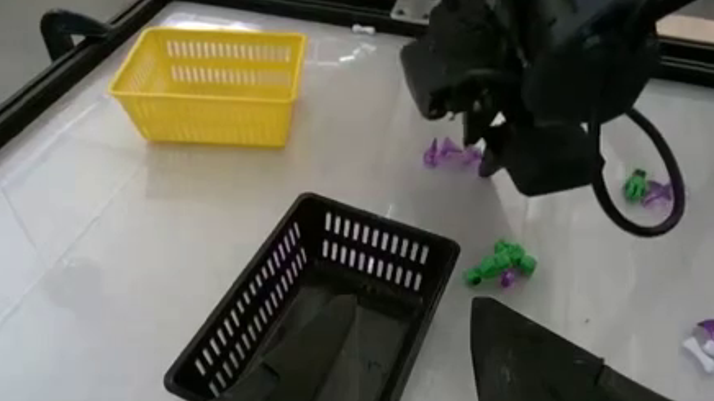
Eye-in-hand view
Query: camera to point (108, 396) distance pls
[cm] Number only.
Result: 30.9
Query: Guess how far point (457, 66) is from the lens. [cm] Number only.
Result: 34.5
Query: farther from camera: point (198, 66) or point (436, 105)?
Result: point (198, 66)
